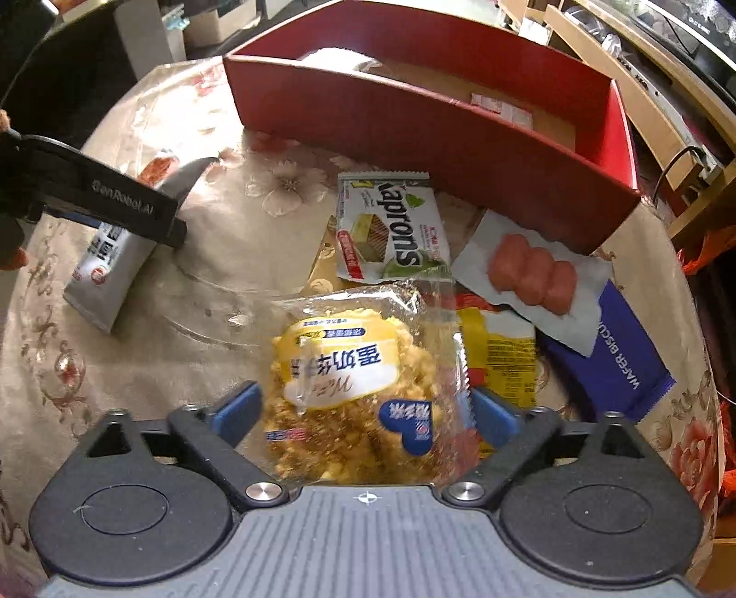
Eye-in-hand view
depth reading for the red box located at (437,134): 16.9 centimeters.
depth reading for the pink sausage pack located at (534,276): 16.6 centimeters.
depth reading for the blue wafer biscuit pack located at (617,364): 15.2 centimeters.
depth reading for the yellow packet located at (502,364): 14.6 centimeters.
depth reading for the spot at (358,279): 16.0 centimeters.
